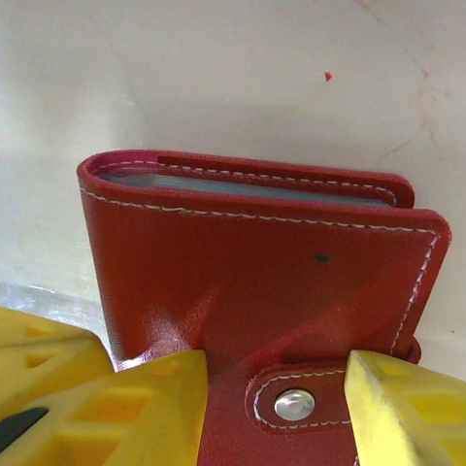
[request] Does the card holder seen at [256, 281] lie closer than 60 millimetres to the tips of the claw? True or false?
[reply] true
